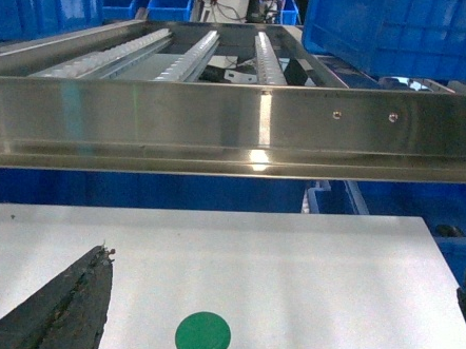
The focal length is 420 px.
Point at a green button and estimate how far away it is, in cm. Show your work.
Location: (202, 334)
Edge pixels: (175, 337), (230, 337)
Size in the image = 230 − 175 = 55 px
Physical size ≈ 3.7 cm
Depth = focal length × physical size ÷ size in the image = 420 × 3.7 ÷ 55 = 28.3 cm
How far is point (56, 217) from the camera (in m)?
0.51
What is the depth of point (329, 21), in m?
0.57
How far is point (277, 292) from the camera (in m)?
0.42
